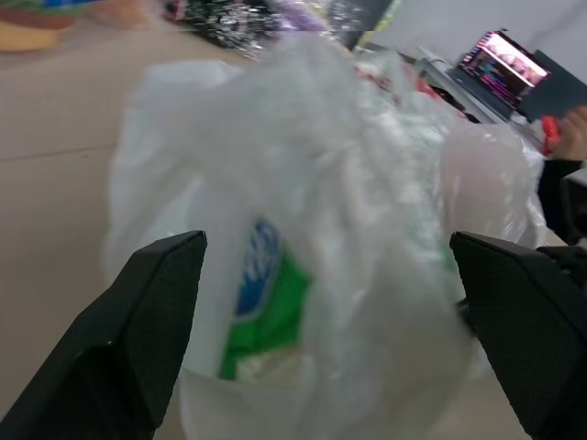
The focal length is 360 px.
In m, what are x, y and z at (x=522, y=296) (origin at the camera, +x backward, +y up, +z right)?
(-0.072, -0.015, 0.046)

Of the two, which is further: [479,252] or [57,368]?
[479,252]

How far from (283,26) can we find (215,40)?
0.353 ft

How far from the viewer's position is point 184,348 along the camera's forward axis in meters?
0.084

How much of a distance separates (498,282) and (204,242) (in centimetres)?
7.4

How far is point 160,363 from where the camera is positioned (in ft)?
0.228

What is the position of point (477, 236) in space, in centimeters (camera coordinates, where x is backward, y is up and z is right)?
(-9.7, -0.4, 5.0)

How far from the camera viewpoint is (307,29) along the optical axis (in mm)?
484

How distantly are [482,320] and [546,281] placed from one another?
0.021 m

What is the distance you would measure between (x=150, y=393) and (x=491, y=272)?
0.077 m

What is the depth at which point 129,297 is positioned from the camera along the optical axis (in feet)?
0.207

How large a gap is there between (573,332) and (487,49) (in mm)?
1496

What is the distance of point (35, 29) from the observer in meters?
0.226

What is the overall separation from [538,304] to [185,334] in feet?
0.245

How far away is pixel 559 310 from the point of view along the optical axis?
0.207 ft

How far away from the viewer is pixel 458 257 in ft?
0.325

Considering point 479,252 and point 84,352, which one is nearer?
point 84,352

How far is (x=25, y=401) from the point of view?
0.051m

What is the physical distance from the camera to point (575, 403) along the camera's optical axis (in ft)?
0.199

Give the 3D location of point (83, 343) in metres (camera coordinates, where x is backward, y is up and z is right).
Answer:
(-0.056, -0.019, -0.033)
